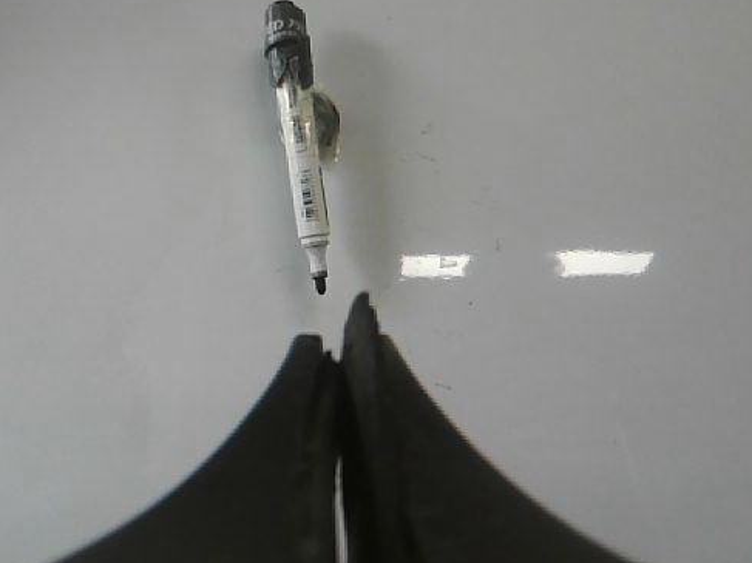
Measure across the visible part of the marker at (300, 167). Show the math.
Physical size ≈ 12.1 cm
Edge pixels: (282, 0), (312, 278)
Apparent size = √((312 − 282)² + (278 − 0)²) = 280 px
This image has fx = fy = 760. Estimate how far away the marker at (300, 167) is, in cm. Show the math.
Distance from the camera = focal length × physical size / apparent size = 760 × 12.1 / 280 = 32.8 cm
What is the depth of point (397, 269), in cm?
36.1
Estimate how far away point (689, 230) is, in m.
0.361
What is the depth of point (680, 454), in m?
0.345
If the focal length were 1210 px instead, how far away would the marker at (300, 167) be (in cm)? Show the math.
Distance from the camera = focal length × physical size / apparent size = 1210 × 12.1 / 280 = 52.3 cm
